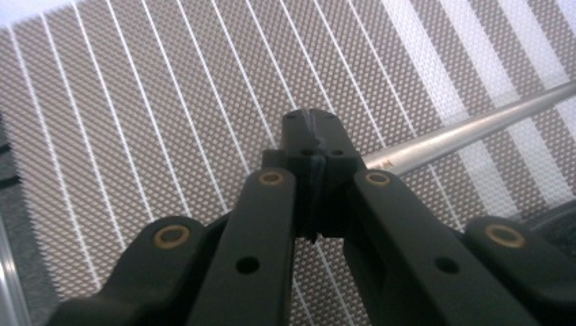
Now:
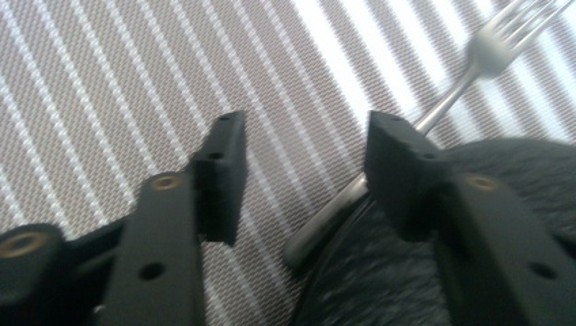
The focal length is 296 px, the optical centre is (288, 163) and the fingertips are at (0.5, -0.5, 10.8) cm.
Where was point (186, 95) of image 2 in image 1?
[251, 95]
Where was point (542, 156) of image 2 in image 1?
out of view
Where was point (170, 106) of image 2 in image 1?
[232, 108]
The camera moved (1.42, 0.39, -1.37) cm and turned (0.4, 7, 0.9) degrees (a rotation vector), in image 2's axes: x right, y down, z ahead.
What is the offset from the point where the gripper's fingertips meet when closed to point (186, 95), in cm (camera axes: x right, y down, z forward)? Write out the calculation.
Match in image 1: (251, 95)
Lens distortion: small
With the camera's turn undone = (251, 95) rotated by (-0.4, -7, -0.9) degrees = (213, 96)
Shift in x = 213 - 186 = 27 px
Pixels from centre = 213 - 288 = -75 px
Depth = (focal length · move right - pixels from centre · move ahead) / shift = (296 · 1.42 - (-75) · (-1.37)) / 27 = (420.32 - 102.75) / 27 = 317.57 / 27 = 11.8 cm
Right of the camera = (x - centre x) · depth / focal length = (186 - 288) · 11.8 / 296 = -4.1 cm
Down from the camera = (y - centre y) · depth / focal length = (95 - 163) · 11.8 / 296 = -2.7 cm
From the fingertips = (right, down, depth) - fingertips = (-4.1, -2.7, 11.8) - (0.5, -0.5, 10.8) = (-4.6, -2.2, 1.0) cm
Would the fingertips close on that exact spot? no
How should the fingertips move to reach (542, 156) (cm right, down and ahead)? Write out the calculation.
Match in image 1: out of view, so can't triangulate
Estimated depth ≈ 12.1 cm
Right of the camera = (x - centre x) · depth / focal length = (542 - 288) · 12.1 / 296 = 10.4 cm
Down from the camera = (y - centre y) · depth / focal length = (156 - 163) · 12.1 / 296 = -0.3 cm
From the fingertips = (right, down, depth) - fingertips = (10.4, -0.3, 12.1) - (0.5, -0.5, 10.8) = (9.9, 0.2, 1.3) cm
Would the fingertips close on that exact spot? no
